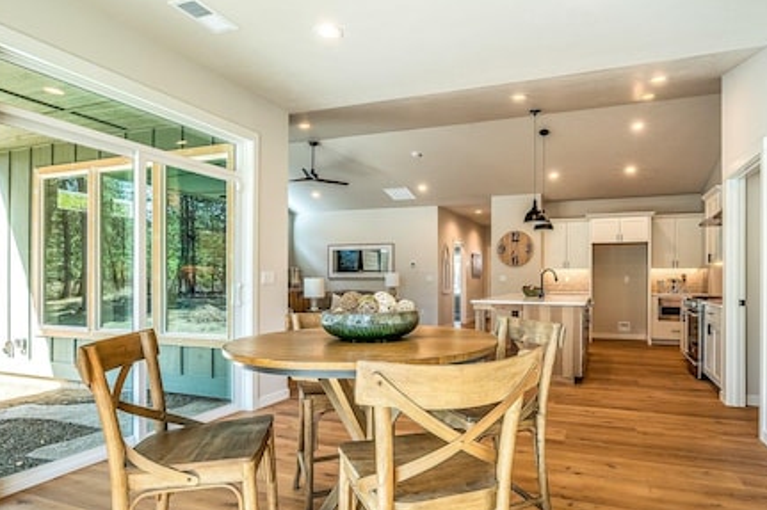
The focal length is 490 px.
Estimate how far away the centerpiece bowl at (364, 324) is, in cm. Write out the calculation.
Opposite edges: (321, 326), (418, 325)
True size ~ 39.6 cm
Apparent size = sqrt((418 - 321)**2 + (326 - 325)**2) = 97 px
Depth = focal length * true size / apparent size = 490 * 39.6 / 97 = 200.0 cm
